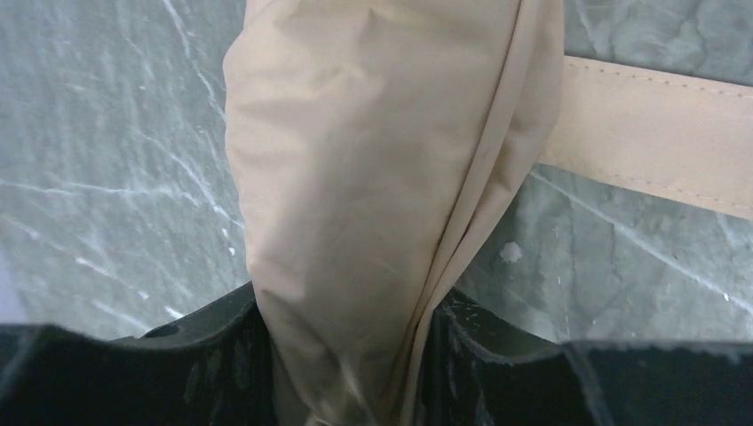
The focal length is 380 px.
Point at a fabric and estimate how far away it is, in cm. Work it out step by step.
Position in the image: (652, 135)
Opposite edges: (645, 192), (674, 75)
Apparent size = √((674 - 645)² + (192 - 75)²) = 121 px
Actual size ≈ 3.1 cm
Distance from the camera = focal length · actual size / apparent size = 380 · 3.1 / 121 = 9.7 cm
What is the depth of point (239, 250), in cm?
20.5
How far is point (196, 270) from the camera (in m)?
0.23
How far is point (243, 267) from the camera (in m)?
0.21
